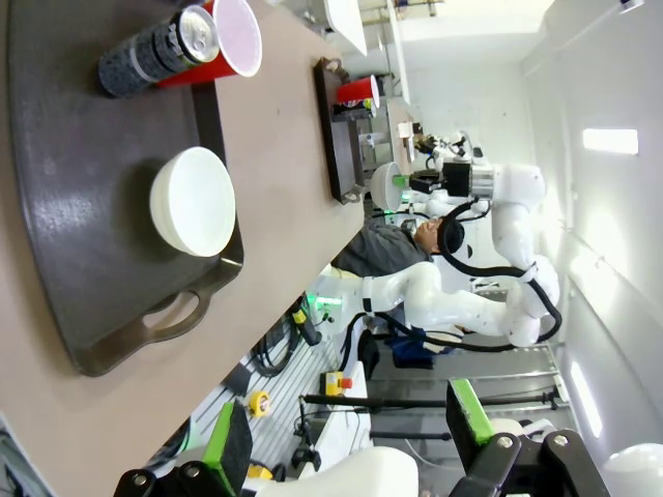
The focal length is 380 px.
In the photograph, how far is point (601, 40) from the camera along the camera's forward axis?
7.368 feet

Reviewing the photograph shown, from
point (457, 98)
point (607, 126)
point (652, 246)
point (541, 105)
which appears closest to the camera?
point (652, 246)

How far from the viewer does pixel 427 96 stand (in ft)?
14.62

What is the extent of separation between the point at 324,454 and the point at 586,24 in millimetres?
3842

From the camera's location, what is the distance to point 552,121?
3.65 m

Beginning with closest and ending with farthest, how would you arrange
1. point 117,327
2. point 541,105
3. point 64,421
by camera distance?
point 64,421 → point 117,327 → point 541,105

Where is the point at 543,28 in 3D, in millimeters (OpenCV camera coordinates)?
(2364, -2515, 3169)

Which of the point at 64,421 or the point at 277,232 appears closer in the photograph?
the point at 64,421

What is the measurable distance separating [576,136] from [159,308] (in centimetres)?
405.4

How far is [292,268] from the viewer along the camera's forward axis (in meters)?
0.70

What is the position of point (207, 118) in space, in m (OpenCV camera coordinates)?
(-0.154, -0.170, 0.433)

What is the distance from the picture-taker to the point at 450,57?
4.03m

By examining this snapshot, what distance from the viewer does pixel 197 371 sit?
1.366ft

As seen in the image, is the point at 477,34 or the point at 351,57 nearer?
the point at 477,34

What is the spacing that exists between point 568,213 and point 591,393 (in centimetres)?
193.0

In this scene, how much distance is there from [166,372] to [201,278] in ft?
0.40

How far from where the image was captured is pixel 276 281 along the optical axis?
0.64 m

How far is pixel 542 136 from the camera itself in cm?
404.6

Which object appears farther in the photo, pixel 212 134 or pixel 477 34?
pixel 477 34

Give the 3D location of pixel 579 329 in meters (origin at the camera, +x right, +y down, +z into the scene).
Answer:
(2.593, 0.788, 3.274)

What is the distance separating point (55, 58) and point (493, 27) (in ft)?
14.26

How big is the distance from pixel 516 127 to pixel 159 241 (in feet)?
16.36

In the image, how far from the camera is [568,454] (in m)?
0.08
